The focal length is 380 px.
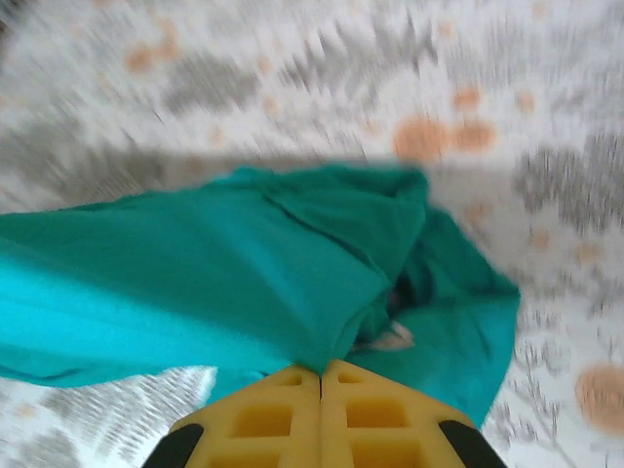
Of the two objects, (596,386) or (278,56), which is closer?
(596,386)

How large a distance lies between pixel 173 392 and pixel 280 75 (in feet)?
1.025

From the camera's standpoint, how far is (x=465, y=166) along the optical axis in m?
0.300

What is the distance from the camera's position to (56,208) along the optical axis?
41.4 cm

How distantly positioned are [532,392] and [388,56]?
30.4 cm

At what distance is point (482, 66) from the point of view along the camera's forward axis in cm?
32.9

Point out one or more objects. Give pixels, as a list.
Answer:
- cloth [214,283]

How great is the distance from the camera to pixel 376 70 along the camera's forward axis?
0.359 m

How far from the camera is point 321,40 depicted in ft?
1.288

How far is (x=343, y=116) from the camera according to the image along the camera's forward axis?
1.149ft

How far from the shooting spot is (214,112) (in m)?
0.398

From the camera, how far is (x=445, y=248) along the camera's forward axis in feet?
0.891

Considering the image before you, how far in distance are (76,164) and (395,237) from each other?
37.6 centimetres

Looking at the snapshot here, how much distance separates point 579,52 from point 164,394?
0.436m

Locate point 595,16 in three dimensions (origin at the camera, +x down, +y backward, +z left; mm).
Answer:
(-182, -316, -235)

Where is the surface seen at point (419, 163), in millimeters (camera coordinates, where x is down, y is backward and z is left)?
(-58, -312, -86)

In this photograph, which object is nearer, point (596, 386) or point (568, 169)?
point (596, 386)

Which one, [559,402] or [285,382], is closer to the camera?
[285,382]
